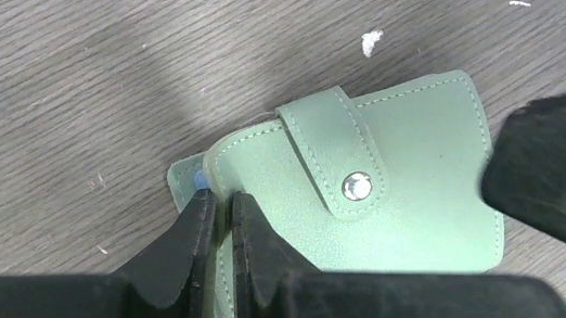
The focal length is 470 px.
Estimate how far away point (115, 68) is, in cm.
14.9
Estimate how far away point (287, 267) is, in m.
0.087
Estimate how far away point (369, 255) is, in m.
0.161
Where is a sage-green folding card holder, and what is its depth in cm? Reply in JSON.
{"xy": [359, 170], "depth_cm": 15.3}
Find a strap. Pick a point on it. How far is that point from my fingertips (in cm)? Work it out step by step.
Where the fingertips would meet: pixel (219, 203), depth: about 14.9 cm
Strap: pixel (323, 122), depth: about 15.1 cm
Ahead = object depth - fingertip depth = 15.1 - 14.9 = 0.2 cm
Right of the fingertips: about 3.3 cm
Down from the fingertips: about -2.6 cm
Distance = sqrt(ahead^2 + right^2 + down^2) = sqrt(0.2^2 + 3.3^2 + (-2.6)^2) = 4.2 cm
